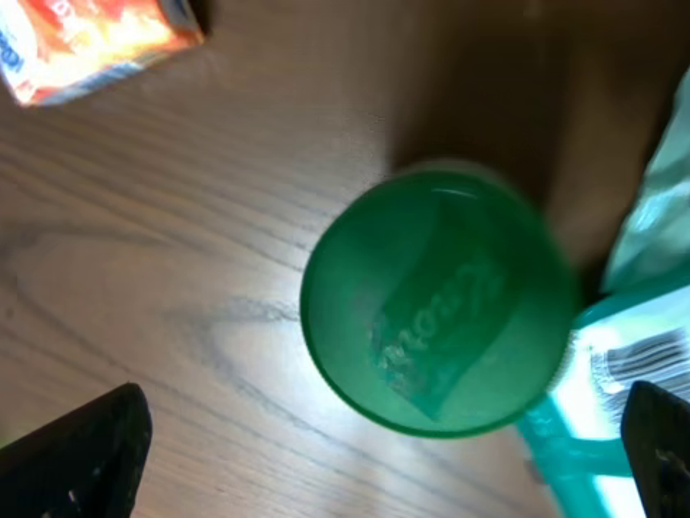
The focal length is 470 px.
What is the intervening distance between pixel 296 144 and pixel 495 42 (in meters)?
0.09

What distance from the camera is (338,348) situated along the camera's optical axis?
0.384 feet

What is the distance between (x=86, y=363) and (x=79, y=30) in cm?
16.0

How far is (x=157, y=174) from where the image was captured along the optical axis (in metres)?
0.21

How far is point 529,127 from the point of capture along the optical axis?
16.9 cm

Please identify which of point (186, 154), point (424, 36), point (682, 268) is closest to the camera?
point (682, 268)

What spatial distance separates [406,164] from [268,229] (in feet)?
0.22

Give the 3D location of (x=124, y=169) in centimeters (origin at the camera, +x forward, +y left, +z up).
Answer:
(21.5, 9.8, 4.0)

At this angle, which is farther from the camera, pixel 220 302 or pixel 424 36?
pixel 220 302

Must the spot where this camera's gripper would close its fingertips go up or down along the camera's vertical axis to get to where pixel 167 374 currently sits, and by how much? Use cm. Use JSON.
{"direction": "down", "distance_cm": 2.3}

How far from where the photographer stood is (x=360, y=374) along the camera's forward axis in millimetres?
117

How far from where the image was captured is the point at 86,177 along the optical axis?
0.22 metres

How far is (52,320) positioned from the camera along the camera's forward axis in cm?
24.7

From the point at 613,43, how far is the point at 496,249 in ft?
0.35

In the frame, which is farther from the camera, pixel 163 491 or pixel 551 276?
pixel 163 491

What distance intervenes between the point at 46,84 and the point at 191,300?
0.10 meters

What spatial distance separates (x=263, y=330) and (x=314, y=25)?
131mm

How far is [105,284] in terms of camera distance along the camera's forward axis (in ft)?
0.76

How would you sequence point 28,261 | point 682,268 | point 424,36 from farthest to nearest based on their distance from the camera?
point 28,261
point 424,36
point 682,268

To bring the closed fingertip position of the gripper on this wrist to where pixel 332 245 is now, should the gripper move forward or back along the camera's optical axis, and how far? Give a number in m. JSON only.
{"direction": "forward", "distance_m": 0.018}

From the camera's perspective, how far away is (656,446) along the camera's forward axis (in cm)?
7.4

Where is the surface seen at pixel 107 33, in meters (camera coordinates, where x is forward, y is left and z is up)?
(0.168, 0.082, 0.078)

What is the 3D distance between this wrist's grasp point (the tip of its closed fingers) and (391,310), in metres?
0.03

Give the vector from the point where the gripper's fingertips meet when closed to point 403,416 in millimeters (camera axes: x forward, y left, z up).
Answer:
(22, -8, -5)

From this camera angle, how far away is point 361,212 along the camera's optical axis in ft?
0.36

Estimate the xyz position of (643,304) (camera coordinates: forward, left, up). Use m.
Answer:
(0.145, -0.098, -0.015)

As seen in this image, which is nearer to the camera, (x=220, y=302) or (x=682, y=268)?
(x=682, y=268)
